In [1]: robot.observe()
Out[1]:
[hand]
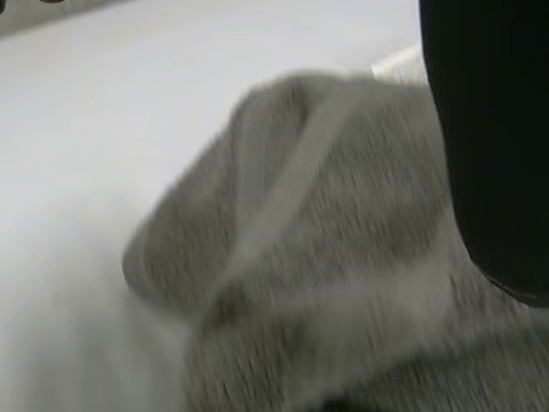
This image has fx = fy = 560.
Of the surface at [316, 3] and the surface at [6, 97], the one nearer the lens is the surface at [6, 97].
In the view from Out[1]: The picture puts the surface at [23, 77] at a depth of 55.7 cm.
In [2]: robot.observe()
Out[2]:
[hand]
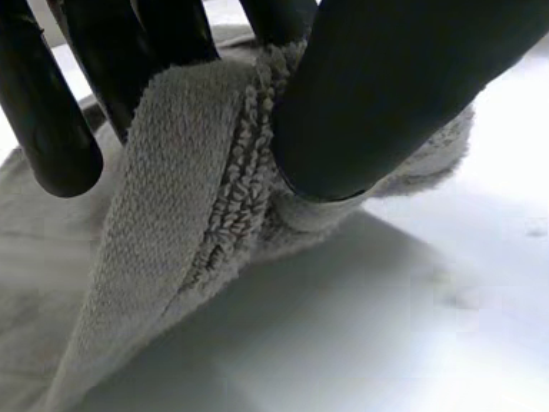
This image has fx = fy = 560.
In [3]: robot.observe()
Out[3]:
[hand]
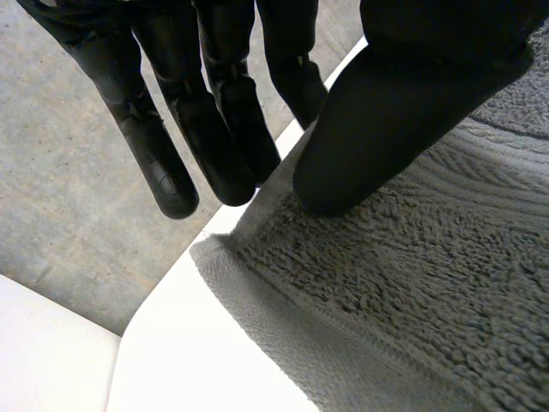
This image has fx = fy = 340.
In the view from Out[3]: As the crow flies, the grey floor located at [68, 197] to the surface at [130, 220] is 9.7 cm.
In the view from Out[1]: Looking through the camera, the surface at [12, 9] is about 66.5 cm away.
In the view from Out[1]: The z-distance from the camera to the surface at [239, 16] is 62.8 cm.
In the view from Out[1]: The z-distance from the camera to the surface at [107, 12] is 70.5 cm.
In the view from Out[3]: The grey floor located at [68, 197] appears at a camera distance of 51.5 cm.
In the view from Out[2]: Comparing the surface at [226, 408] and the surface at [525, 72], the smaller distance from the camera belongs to the surface at [226, 408].
